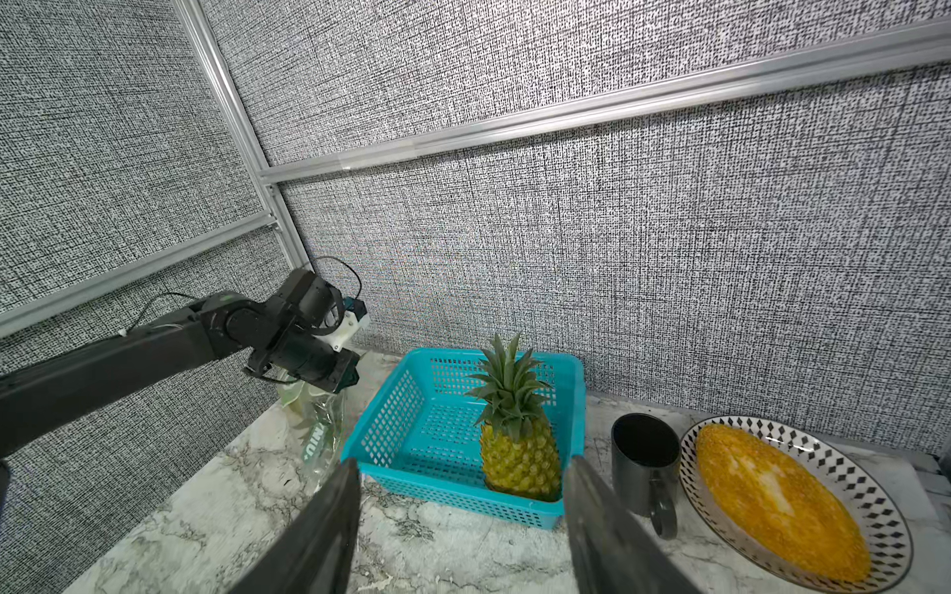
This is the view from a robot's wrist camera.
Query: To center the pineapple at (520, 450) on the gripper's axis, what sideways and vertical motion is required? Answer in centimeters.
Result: Right by 6.9 centimeters; down by 27.1 centimeters
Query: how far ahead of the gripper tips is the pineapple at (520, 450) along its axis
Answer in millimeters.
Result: Approx. 229 millimeters
